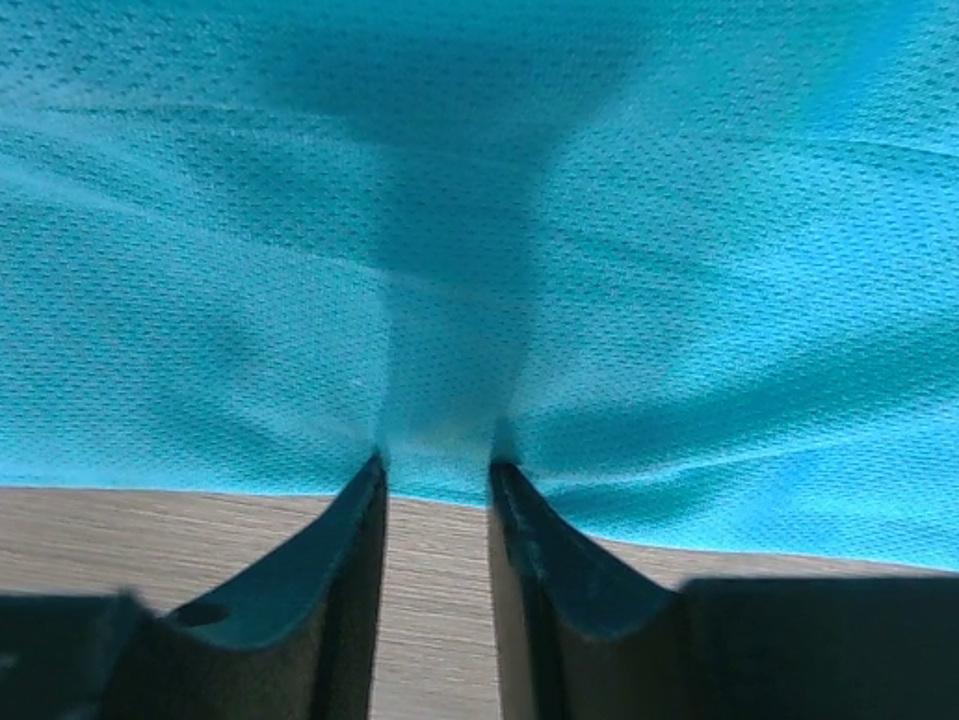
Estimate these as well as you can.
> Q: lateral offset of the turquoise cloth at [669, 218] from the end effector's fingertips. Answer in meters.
Right: 0.032 meters
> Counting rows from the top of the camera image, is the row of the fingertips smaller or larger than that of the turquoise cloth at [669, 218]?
Larger
